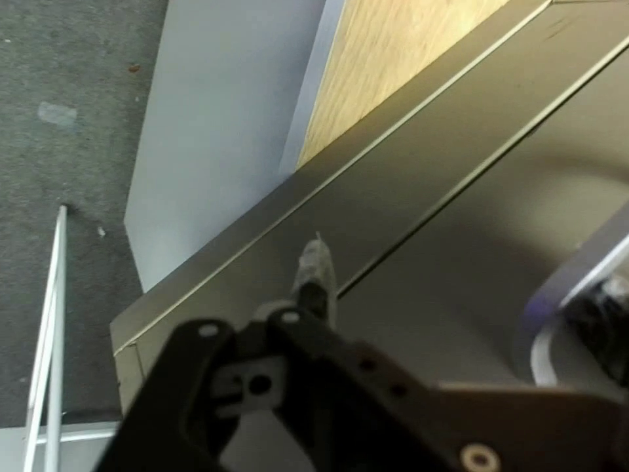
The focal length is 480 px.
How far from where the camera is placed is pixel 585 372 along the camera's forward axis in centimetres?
14.0

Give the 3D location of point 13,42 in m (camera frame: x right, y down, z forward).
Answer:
(-0.531, -0.344, 0.895)

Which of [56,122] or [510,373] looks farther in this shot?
[56,122]

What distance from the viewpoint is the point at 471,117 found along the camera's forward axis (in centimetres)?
26.8

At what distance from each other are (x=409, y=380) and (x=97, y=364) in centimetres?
125.7

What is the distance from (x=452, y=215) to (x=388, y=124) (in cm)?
10.9

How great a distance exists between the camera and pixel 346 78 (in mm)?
325

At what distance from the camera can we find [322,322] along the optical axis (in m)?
0.118

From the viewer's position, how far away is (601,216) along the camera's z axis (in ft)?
0.584

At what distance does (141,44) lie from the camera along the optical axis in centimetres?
97.0

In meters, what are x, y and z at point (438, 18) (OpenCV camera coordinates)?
(0.087, -0.153, 0.333)

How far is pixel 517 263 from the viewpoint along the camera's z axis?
0.183 metres

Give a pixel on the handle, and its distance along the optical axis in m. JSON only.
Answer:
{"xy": [628, 233], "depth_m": 0.139}

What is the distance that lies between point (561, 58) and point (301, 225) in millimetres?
174

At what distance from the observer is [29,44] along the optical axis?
906 millimetres

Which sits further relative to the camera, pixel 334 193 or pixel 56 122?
pixel 56 122

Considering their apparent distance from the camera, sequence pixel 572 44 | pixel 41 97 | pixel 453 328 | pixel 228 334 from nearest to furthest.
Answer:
1. pixel 228 334
2. pixel 453 328
3. pixel 572 44
4. pixel 41 97
